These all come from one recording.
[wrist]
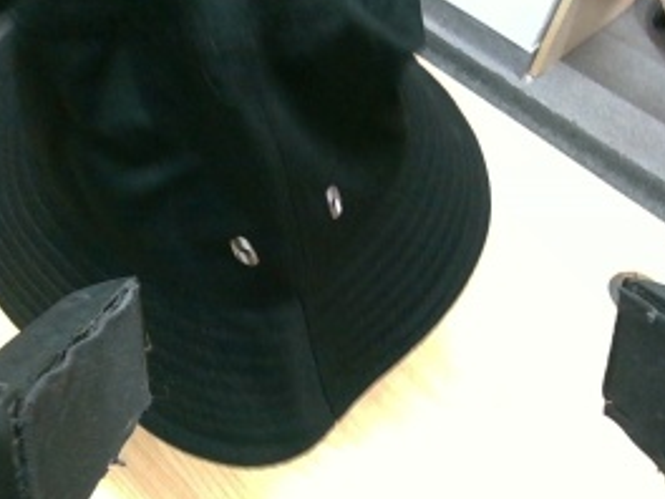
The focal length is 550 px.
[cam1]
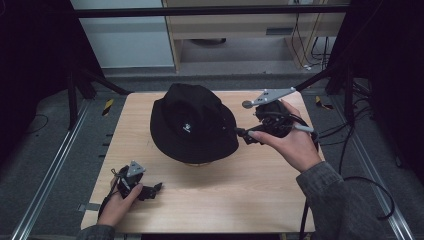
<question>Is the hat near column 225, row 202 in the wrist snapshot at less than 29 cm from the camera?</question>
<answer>Yep</answer>
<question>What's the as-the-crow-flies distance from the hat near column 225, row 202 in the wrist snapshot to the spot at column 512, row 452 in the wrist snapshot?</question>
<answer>About 27.4 cm</answer>
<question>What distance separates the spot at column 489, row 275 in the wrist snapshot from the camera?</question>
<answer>About 42.5 cm</answer>
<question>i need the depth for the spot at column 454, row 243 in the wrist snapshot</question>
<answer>About 25.2 cm</answer>
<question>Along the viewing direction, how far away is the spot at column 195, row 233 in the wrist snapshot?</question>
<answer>About 17.4 cm</answer>
